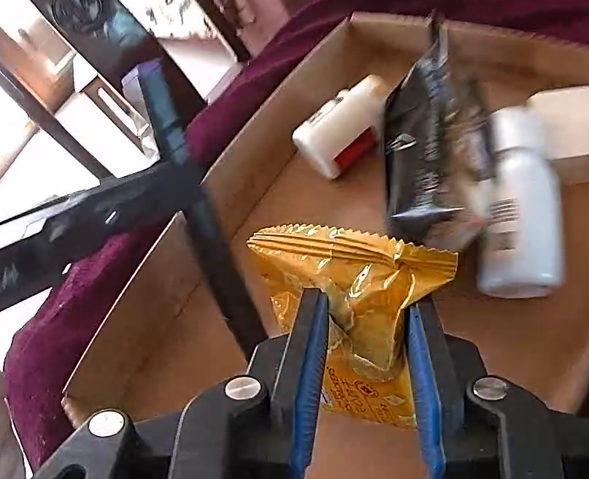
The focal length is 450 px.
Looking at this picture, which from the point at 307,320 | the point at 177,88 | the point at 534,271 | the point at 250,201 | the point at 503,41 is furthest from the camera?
the point at 177,88

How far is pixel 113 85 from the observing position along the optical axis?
70.6cm

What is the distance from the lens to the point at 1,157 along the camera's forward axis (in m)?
2.416

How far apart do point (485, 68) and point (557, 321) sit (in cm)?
15.4

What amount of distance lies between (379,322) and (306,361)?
29mm

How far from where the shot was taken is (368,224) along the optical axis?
225 millimetres

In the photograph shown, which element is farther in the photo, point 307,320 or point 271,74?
point 271,74

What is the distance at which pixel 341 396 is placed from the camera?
13.0cm

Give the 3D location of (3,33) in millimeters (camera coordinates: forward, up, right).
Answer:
(2132, 1167, -1850)

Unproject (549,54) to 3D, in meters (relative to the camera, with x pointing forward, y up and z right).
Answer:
(0.193, 0.095, 0.131)

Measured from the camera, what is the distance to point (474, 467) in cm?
6.1

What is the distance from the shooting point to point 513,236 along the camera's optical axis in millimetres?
153

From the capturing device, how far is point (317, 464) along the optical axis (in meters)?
0.180

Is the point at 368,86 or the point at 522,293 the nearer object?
the point at 522,293

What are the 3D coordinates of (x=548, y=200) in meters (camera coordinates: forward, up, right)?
(0.156, 0.014, 0.099)

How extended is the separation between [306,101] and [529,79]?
13.5 centimetres

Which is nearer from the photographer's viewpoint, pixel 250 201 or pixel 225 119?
pixel 250 201

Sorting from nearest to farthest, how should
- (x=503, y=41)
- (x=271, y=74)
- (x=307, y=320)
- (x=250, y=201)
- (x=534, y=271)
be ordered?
(x=307, y=320)
(x=534, y=271)
(x=503, y=41)
(x=250, y=201)
(x=271, y=74)

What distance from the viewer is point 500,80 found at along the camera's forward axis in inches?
8.89

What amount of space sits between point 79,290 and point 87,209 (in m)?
0.193

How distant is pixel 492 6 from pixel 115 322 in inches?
12.59

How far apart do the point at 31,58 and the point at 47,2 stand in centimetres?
224.6

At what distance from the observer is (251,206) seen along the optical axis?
0.267 m
